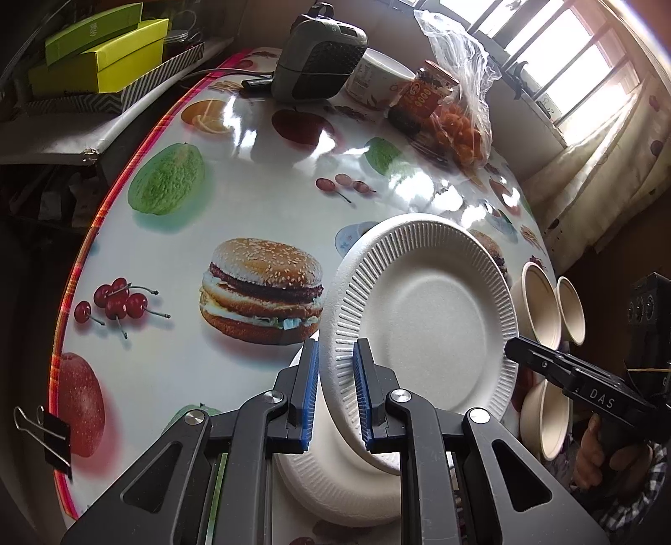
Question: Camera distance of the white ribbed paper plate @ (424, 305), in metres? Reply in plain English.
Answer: Roughly 0.160 m.

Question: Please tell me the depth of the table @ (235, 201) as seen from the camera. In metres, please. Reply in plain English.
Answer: Maybe 0.206 m.

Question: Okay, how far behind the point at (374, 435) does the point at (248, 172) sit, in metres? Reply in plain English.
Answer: 0.154 m, approximately.

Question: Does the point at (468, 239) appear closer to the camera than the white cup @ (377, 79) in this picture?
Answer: Yes.

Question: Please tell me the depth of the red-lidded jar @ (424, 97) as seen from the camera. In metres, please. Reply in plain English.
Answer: 0.309 m from the camera.

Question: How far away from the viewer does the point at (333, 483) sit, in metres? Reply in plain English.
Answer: Estimated at 0.136 m.

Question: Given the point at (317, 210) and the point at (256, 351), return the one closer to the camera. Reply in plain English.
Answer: The point at (256, 351) is closer.

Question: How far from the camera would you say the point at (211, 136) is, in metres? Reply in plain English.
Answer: 0.222 m, roughly.

